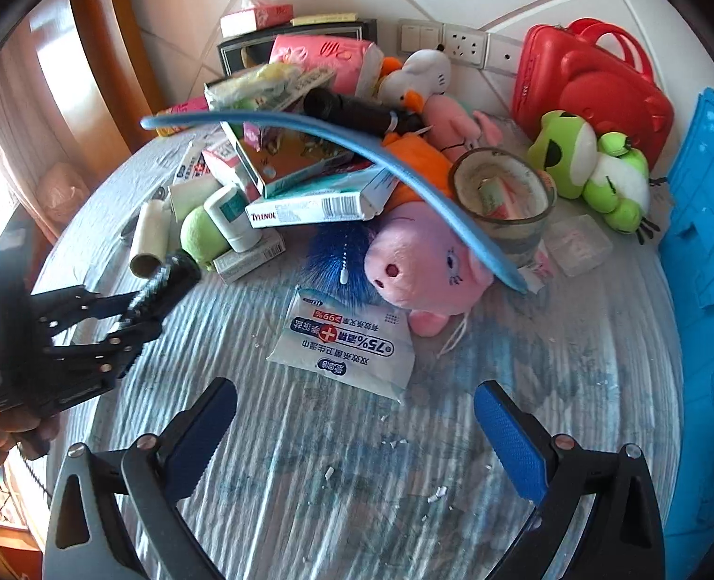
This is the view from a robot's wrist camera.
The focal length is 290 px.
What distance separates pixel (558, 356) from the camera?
8.4 in.
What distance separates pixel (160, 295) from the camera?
7.5 in.
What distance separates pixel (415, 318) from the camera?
9.1 in.
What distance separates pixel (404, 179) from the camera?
6.5 in.
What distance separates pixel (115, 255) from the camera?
12.1 in.
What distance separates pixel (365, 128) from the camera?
8.8 in.
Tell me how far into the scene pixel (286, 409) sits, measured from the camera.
8.1 in.
